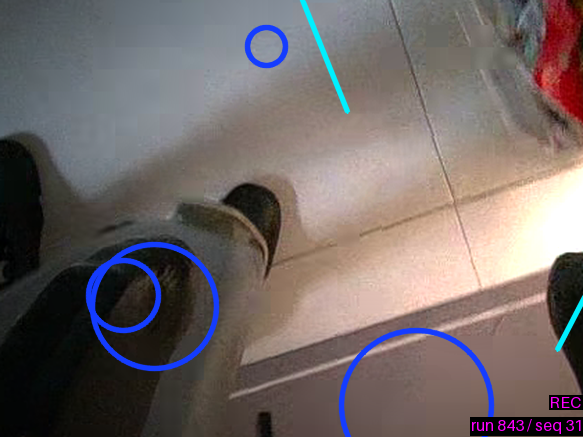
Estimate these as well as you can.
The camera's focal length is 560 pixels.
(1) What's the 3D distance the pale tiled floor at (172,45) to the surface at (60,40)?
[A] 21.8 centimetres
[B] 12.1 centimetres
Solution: [B]
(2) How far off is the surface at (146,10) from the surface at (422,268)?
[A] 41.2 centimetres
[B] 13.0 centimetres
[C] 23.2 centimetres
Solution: [A]
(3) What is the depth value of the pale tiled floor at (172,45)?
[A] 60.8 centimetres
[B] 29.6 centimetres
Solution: [A]
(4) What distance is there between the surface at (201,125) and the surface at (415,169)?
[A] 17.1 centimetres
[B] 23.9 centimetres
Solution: [B]
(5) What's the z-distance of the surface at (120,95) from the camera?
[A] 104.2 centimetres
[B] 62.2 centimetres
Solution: [B]
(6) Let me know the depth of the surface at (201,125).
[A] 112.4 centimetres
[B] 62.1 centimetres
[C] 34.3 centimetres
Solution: [B]
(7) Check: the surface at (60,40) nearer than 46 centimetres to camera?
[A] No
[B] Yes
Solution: [A]
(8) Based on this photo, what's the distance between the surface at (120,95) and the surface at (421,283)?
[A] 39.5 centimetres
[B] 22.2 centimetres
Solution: [A]
